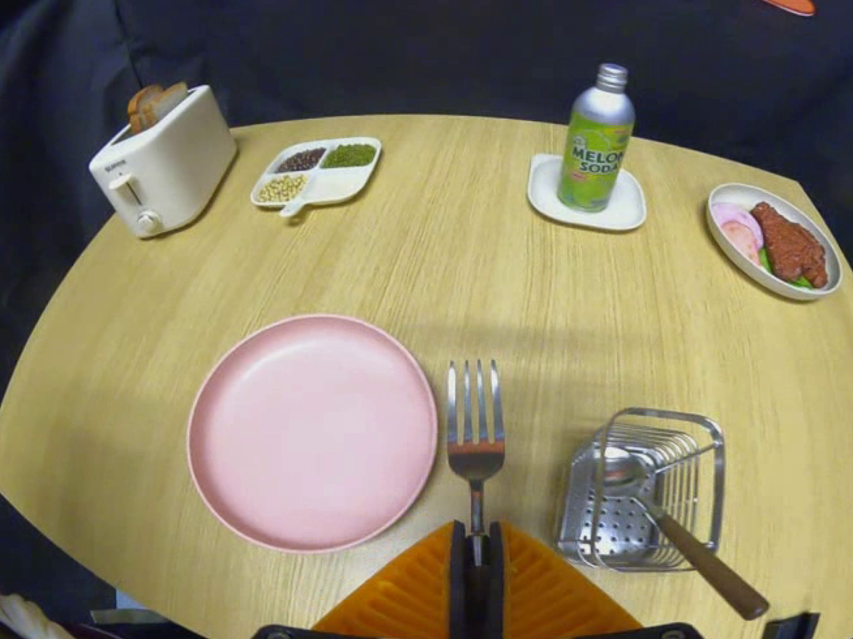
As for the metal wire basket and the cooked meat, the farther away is the cooked meat.
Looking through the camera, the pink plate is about 299 mm away.
